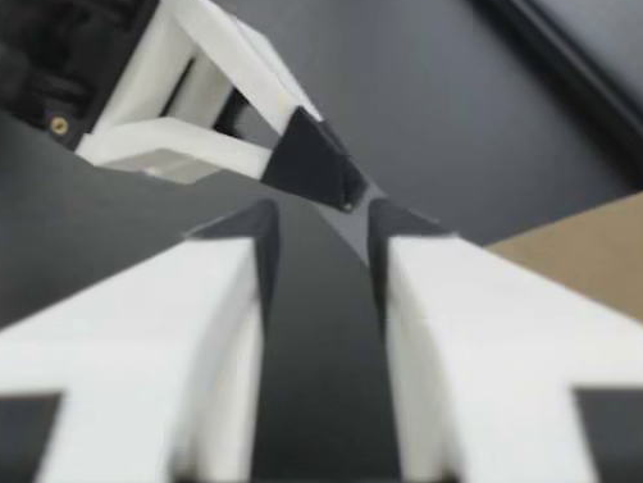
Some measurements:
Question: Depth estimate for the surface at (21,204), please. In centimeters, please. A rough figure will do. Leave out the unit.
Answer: 49

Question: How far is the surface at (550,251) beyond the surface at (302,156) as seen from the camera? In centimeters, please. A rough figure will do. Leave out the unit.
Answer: 11

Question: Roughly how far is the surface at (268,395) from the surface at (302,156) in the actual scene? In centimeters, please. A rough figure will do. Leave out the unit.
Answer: 21

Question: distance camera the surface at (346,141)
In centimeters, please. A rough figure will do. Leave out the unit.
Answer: 52

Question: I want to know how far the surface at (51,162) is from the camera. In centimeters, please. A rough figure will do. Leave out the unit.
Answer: 51

